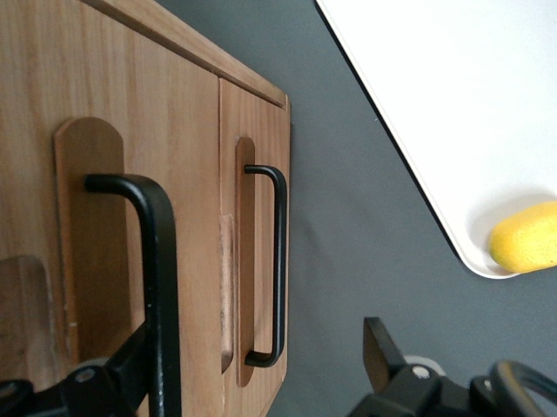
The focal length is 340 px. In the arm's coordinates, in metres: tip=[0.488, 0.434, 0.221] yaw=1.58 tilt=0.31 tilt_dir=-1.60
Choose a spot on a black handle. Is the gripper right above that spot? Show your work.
Black handle: at (259, 360)
Spot straight below the gripper: (340, 230)
Gap right in the image ≈ -0.048 m
Gap up in the image ≈ -0.089 m
Image right, in the arm's axes = (cos(yaw), sin(yaw)) = (cos(1.58), sin(1.58)) = (-0.009, 1.000)
Image up, in the arm's axes = (-sin(yaw), cos(yaw)) = (-1.000, -0.009)
Move = gap right × image right + gap up × image up = -0.048 × (-0.009, 1.000) + (-0.089) × (-1.000, -0.009) = (0.089, -0.047) m
Goal = tip + move = (0.488, 0.434) + (0.089, -0.047) = (0.577, 0.387) m
Length of the move = √(0.089² + (-0.047)²) = 0.101 m
Lined up (within 0.02 m)? 0.101 ≥ 0.02, so no
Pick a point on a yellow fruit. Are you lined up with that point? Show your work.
Yellow fruit: at (523, 241)
Spot straight below the gripper: (340, 230)
Gap right in the image ≈ 0.164 m
Gap up in the image ≈ 0.004 m
Image right, in the arm's axes = (cos(yaw), sin(yaw)) = (cos(1.58), sin(1.58)) = (-0.009, 1.000)
Image up, in the arm's axes = (-sin(yaw), cos(yaw)) = (-1.000, -0.009)
Move = gap right × image right + gap up × image up = 0.164 × (-0.009, 1.000) + 0.004 × (-1.000, -0.009) = (-0.005, 0.164) m
Goal = tip + move = (0.488, 0.434) + (-0.005, 0.164) = (0.483, 0.598) m
Length of the move = √((-0.005)² + 0.164²) = 0.164 m
Lined up (within 0.02 m)? 0.164 ≥ 0.02, so no
